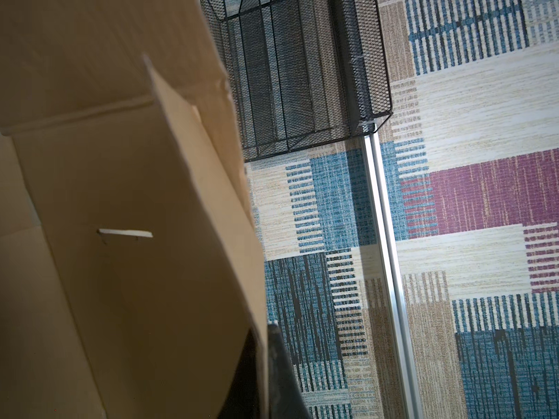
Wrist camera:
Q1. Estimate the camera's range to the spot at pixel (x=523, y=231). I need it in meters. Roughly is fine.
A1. 0.54

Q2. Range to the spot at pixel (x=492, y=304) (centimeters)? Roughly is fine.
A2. 55

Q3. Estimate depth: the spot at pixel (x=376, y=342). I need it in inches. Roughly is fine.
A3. 23

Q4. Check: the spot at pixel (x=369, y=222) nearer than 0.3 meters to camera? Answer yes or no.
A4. No

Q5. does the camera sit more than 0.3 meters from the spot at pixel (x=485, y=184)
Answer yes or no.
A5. Yes

